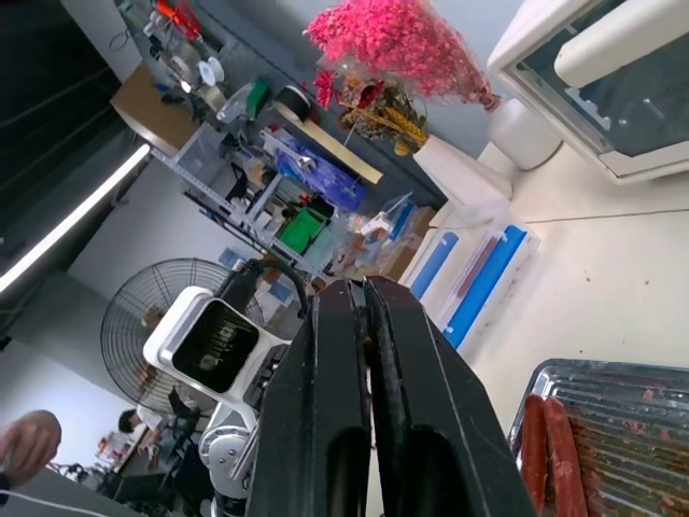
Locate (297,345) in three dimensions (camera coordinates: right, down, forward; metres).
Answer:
(-0.007, 0.016, 0.074)

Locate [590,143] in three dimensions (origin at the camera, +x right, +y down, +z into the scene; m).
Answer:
(0.226, -0.100, 0.374)

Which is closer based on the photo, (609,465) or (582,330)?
(609,465)

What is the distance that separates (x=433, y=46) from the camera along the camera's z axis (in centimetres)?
47.2

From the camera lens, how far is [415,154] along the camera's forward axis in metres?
0.607

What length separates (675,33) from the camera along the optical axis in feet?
0.760

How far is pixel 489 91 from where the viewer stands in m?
0.556

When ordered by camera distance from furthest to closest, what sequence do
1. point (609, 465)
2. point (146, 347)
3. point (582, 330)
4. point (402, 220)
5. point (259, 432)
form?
point (402, 220), point (582, 330), point (609, 465), point (146, 347), point (259, 432)

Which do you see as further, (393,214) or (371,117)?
(393,214)

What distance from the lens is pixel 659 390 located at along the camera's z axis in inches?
10.31

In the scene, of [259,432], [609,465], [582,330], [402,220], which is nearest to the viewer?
[259,432]

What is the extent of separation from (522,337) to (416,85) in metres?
0.322

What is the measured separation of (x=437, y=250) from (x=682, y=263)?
302 millimetres

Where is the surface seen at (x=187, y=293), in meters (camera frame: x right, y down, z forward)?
(-0.082, 0.021, 0.233)

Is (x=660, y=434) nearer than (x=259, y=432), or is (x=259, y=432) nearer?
(x=259, y=432)

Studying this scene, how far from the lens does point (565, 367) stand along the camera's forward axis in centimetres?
33.2

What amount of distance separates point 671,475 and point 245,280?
0.264 meters

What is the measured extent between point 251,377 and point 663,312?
0.289 m

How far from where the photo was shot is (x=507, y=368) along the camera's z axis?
401 mm

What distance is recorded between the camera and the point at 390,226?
4.302ft

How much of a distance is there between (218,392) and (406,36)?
40.7 centimetres

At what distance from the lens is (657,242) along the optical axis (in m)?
0.342

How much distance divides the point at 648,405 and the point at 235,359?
258 millimetres
